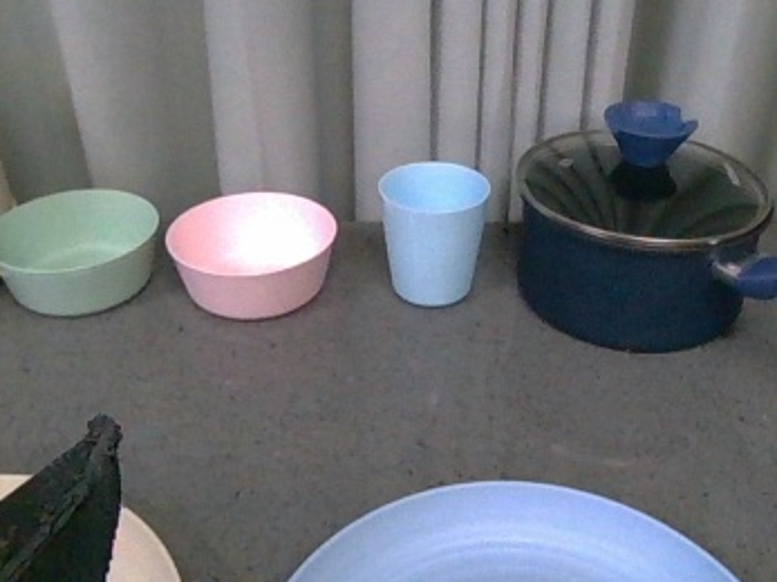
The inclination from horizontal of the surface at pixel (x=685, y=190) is 2°.
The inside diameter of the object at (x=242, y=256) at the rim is 10.7 cm.
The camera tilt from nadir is 57°.
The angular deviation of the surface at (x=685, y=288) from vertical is 5°.
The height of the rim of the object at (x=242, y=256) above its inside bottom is 3.7 cm.
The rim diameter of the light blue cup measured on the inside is 7.1 cm.
